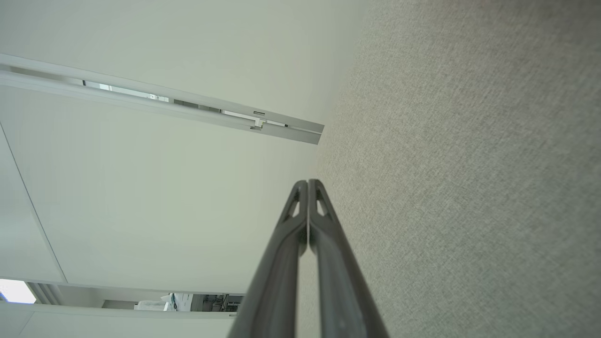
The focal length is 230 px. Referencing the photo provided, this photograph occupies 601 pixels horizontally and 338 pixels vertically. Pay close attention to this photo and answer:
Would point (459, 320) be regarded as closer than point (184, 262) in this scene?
Yes

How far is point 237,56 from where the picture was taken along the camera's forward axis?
64.1 cm

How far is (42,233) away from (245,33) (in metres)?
1.158

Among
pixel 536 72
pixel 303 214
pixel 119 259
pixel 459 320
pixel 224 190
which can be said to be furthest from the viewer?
pixel 119 259

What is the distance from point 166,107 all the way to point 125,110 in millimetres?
125

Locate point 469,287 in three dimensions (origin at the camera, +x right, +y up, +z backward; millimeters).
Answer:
(105, -73, -138)

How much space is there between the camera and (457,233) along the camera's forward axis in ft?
0.491

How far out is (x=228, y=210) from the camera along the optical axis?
936mm

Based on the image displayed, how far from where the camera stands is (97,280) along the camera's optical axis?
1.093 meters

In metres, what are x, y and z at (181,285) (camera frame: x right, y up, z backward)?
(-0.603, -0.599, -1.164)

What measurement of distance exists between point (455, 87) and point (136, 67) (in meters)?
0.767

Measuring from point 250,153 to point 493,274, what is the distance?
29.41 inches

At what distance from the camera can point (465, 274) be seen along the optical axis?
14.1cm

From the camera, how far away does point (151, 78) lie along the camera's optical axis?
0.649 meters

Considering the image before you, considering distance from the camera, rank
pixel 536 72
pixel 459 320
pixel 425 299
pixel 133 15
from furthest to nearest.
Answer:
pixel 133 15, pixel 425 299, pixel 459 320, pixel 536 72

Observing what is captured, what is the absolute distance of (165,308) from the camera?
3.662 feet

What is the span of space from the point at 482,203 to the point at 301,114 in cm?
65.3

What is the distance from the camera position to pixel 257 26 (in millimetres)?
608

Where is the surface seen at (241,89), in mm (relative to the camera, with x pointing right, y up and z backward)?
(-173, 237, -692)

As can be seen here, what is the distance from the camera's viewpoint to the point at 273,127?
0.769 meters

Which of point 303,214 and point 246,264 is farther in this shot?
point 246,264

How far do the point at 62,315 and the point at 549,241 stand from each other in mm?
1466
